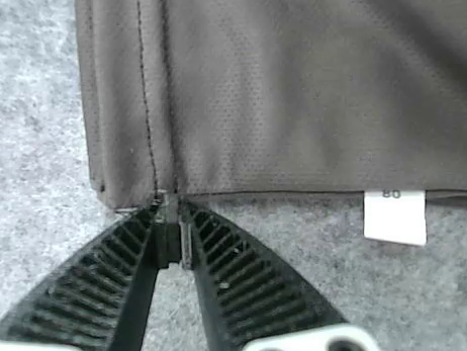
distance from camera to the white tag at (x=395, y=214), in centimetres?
13.0 cm
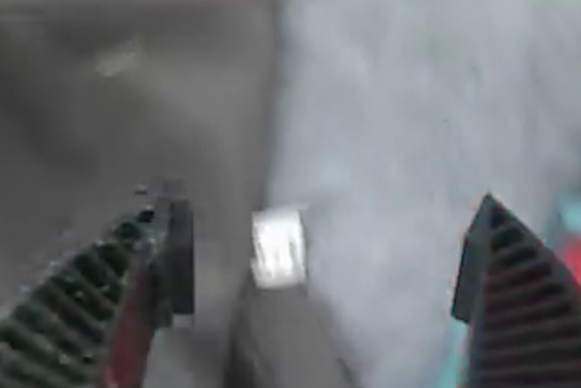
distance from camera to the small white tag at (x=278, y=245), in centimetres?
20.9 cm
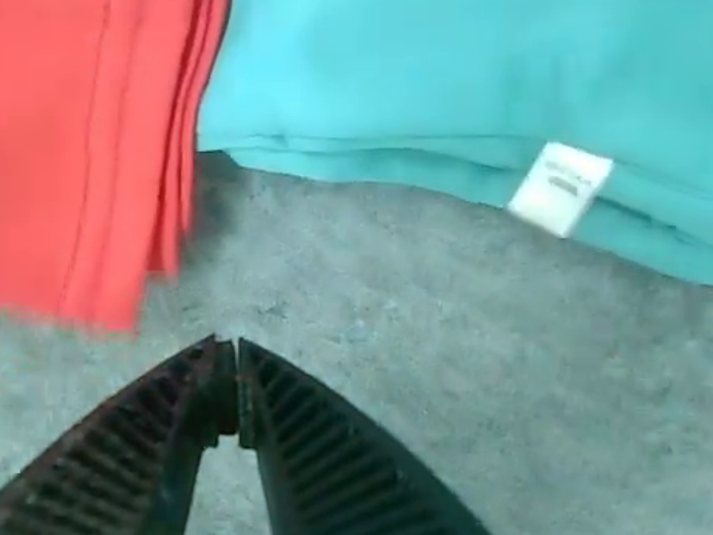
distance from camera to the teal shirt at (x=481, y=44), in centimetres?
13.6 cm
